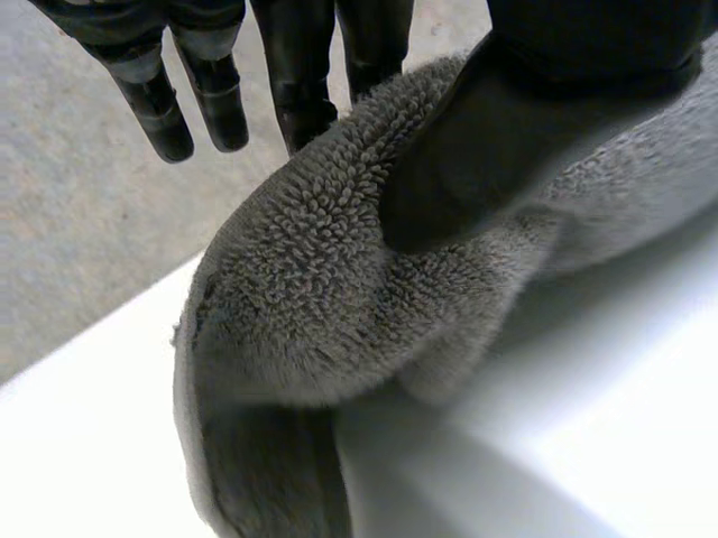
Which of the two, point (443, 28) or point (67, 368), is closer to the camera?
point (67, 368)

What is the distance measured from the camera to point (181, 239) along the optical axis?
645mm

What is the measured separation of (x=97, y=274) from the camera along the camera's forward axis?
59.7 centimetres

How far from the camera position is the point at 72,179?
56.4cm

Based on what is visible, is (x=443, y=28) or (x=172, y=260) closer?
(x=172, y=260)

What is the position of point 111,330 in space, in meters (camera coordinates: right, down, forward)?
(-0.311, 0.072, 0.548)

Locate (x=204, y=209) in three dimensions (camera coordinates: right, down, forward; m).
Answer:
(-0.231, -0.095, 0.655)

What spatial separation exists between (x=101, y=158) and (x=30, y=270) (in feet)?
0.556

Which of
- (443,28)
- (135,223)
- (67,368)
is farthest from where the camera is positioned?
(443,28)

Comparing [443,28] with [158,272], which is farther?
[443,28]

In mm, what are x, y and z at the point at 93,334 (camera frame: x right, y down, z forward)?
(-342, 79, 561)

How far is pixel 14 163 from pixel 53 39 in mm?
157

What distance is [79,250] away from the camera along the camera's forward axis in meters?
0.581

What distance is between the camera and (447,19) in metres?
0.815

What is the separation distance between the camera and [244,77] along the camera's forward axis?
652mm

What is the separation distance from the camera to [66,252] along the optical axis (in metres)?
0.575

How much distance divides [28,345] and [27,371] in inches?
1.52

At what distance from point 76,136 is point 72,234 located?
5.01 inches

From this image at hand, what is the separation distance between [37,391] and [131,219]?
0.802ft

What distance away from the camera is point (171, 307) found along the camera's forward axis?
535mm

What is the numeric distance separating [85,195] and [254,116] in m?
0.259

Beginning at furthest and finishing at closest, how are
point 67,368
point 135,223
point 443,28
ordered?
1. point 443,28
2. point 135,223
3. point 67,368

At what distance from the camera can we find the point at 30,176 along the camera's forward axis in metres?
0.541
